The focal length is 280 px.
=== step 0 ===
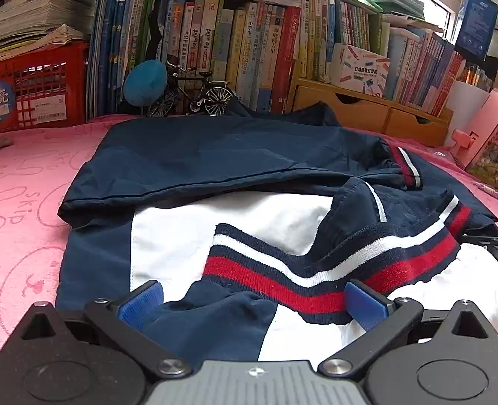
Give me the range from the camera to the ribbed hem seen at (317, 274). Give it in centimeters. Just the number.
16.4

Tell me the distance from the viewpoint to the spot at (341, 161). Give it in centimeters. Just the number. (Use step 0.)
33.1

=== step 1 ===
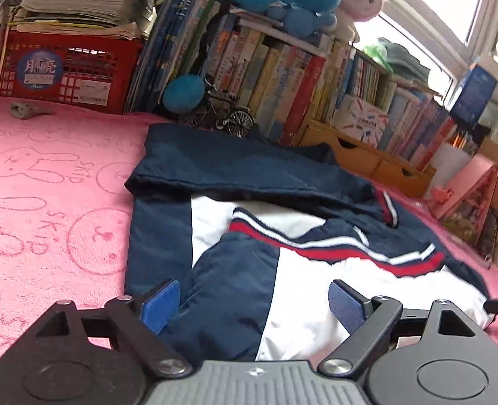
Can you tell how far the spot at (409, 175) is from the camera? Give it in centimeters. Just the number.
72.1

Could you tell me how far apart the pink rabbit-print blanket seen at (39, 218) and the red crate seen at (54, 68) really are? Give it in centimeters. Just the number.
36.7

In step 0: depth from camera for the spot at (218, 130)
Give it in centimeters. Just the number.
32.0

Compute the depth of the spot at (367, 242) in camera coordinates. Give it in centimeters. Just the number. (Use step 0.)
15.6

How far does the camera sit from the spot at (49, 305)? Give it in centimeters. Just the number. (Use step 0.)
7.9

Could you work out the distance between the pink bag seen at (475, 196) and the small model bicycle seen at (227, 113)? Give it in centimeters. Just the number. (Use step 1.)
69.4

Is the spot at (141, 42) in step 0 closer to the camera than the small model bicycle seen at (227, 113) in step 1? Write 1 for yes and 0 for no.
1

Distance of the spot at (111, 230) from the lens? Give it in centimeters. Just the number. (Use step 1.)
19.8

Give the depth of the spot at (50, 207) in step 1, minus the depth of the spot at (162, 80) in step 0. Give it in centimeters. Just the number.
-20.7

